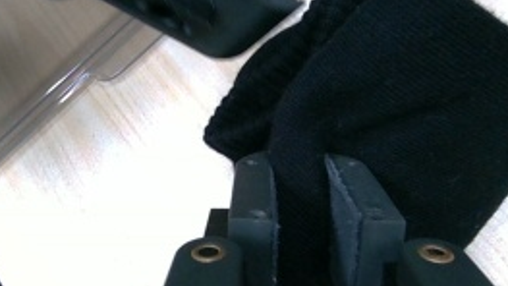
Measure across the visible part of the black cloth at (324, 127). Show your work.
Real span: about 6.9 cm
Endpoints: (245, 65), (468, 241)
Span in pixels = sqrt((468 - 245)^2 + (241 - 65)^2) = 284 px
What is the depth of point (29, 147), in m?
0.167
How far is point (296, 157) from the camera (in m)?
0.095
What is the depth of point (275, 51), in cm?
10.6
